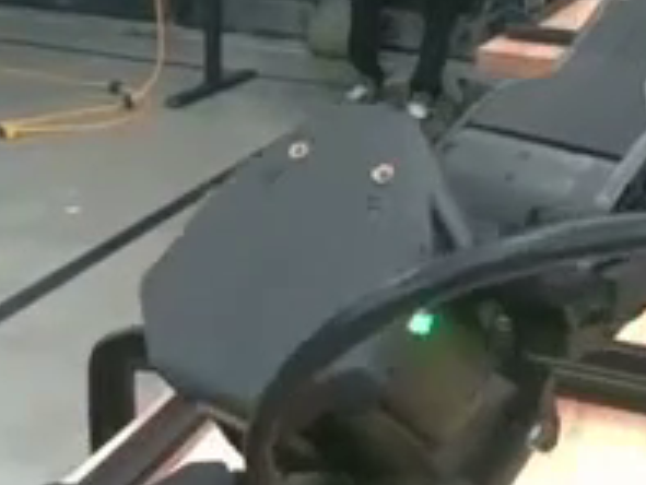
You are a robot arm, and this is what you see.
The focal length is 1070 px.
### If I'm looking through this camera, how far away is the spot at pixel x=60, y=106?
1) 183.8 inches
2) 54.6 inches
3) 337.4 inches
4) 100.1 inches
1) 183.8 inches

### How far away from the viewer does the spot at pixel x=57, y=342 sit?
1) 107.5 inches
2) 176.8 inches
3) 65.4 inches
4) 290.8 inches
1) 107.5 inches

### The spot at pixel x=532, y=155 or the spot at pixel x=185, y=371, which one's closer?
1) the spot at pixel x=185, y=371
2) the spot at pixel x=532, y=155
1) the spot at pixel x=185, y=371

